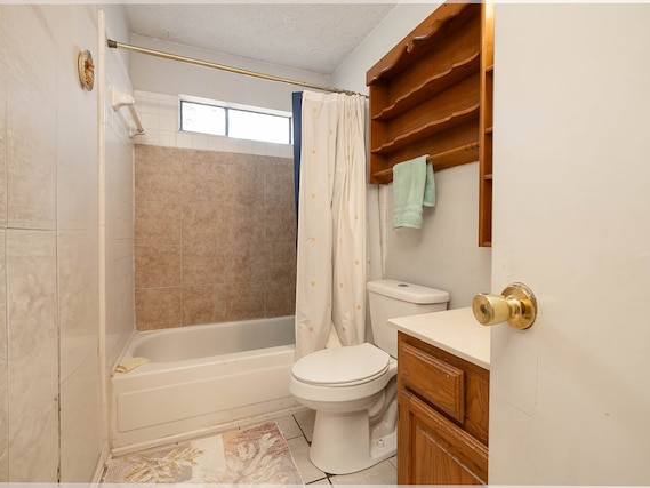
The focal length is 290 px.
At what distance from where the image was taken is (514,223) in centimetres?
41

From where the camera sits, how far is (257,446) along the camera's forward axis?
4.78 ft

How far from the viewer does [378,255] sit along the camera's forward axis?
191 centimetres

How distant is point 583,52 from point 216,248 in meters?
2.28

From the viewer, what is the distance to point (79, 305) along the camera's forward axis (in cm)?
103

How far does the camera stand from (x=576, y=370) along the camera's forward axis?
34cm

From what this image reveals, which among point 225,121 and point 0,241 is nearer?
point 0,241

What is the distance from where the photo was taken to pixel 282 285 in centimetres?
251

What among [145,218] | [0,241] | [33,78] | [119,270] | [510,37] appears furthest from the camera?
[145,218]

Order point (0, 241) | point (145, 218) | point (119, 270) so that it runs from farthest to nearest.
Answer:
point (145, 218), point (119, 270), point (0, 241)

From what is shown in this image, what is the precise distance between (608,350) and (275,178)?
235 centimetres

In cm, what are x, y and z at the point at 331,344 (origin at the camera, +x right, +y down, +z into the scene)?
(4, 61, 178)

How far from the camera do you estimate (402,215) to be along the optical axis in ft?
4.86

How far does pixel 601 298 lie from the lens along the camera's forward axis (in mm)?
320

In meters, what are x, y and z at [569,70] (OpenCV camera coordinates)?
(0.29, -0.21, 0.35)

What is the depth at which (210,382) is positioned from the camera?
1.55m

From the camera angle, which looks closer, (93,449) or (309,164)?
(93,449)

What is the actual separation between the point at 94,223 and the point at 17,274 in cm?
66

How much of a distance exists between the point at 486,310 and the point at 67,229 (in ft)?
3.91

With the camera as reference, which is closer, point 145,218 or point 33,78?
point 33,78

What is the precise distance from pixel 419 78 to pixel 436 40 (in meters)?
0.19

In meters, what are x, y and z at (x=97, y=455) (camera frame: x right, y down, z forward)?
(-0.98, 0.91, 1.25)

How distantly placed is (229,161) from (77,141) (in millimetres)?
1314
